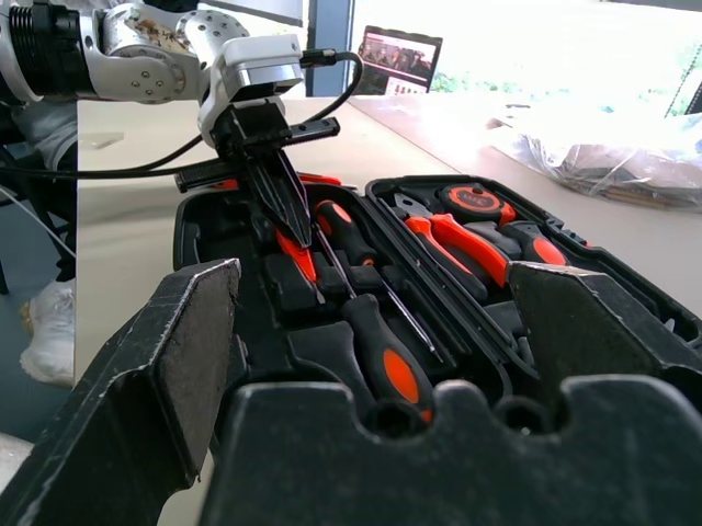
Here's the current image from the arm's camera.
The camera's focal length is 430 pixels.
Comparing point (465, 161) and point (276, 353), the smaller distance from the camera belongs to point (276, 353).
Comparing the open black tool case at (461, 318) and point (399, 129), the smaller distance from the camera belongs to the open black tool case at (461, 318).
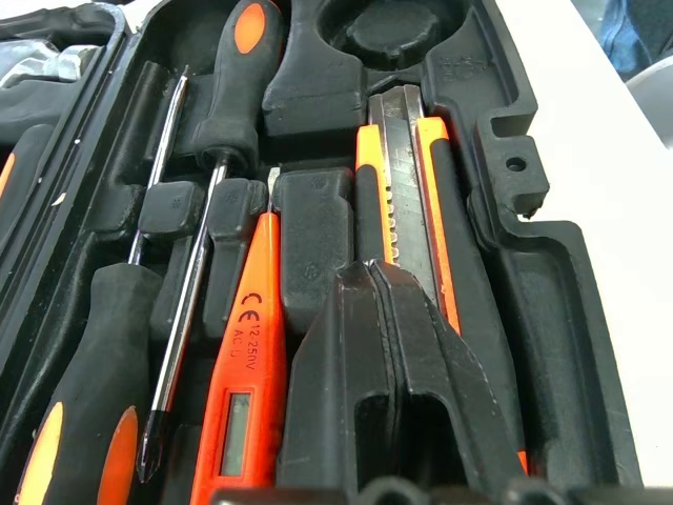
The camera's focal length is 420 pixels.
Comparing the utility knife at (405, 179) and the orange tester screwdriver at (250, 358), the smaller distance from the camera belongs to the orange tester screwdriver.
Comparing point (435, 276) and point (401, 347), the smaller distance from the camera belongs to point (401, 347).
